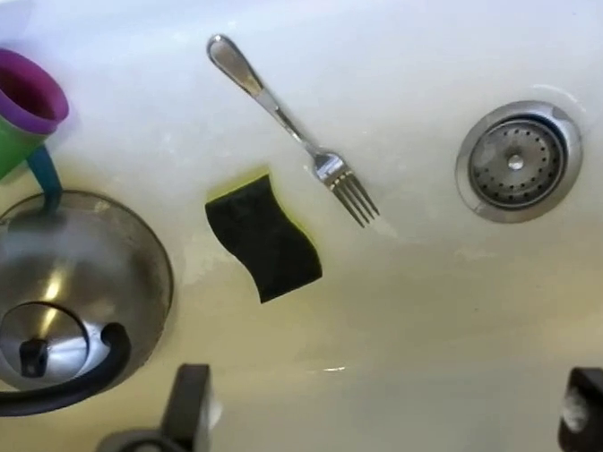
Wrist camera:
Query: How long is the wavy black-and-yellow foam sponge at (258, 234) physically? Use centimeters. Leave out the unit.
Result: 11.6
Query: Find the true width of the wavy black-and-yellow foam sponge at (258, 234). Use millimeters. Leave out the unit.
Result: 65
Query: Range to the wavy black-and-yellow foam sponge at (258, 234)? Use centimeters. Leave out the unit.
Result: 62.4
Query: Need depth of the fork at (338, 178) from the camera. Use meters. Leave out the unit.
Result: 0.609
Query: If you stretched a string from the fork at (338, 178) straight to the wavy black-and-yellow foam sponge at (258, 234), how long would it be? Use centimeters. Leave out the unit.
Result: 9.0
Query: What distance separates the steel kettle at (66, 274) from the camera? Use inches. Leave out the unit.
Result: 21.8
